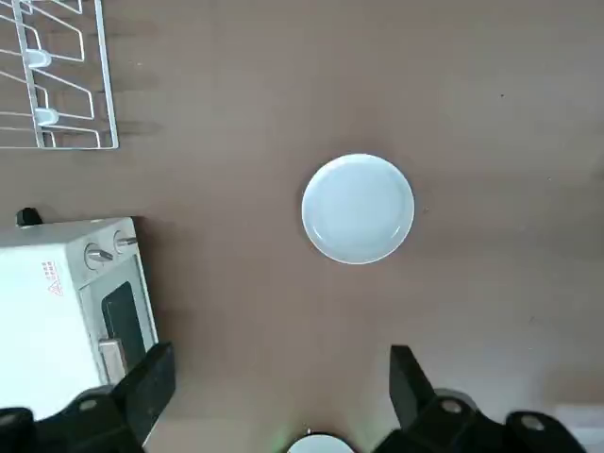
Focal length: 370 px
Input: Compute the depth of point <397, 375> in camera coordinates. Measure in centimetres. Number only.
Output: 12.6
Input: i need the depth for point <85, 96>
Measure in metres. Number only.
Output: 0.602
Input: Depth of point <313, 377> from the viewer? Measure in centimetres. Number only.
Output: 70.7
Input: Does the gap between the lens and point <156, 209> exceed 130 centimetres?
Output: no
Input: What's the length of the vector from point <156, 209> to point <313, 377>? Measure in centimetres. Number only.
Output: 43.1
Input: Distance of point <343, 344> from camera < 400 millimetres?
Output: no
